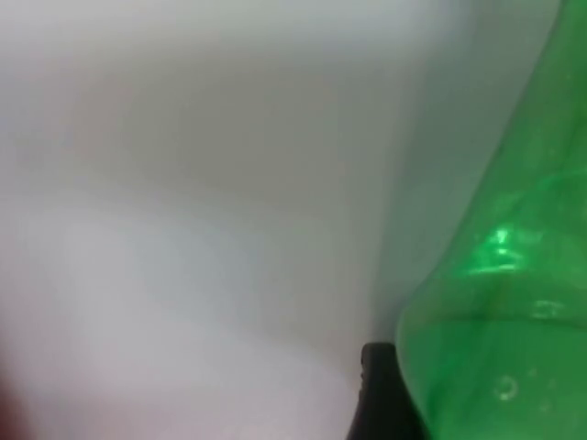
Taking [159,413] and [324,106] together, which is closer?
[324,106]

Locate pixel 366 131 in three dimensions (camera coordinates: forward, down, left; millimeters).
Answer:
(102, -18, -13)

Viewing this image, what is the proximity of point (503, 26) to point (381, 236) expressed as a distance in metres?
0.042

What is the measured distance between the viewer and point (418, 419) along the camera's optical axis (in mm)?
86

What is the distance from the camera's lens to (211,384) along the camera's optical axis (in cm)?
12.4

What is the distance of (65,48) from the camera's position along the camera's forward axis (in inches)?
4.01

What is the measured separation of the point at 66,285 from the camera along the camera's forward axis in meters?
0.118

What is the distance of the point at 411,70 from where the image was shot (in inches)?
3.85

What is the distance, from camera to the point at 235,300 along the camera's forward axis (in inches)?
4.56

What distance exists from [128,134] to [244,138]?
22 mm

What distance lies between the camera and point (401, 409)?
0.289 feet

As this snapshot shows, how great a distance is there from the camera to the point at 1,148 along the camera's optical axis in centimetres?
10.8

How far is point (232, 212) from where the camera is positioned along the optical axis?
109mm

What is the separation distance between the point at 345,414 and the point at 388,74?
0.238 ft

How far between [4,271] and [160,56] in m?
0.056

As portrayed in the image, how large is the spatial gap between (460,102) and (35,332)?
0.324 ft

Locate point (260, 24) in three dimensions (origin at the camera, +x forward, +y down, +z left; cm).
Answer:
(9.7, -3.5, 0.6)

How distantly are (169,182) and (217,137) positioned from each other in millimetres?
13

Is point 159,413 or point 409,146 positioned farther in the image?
point 159,413

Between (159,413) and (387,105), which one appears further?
(159,413)

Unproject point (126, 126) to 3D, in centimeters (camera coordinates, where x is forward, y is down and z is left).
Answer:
(10.5, -1.9, 3.2)
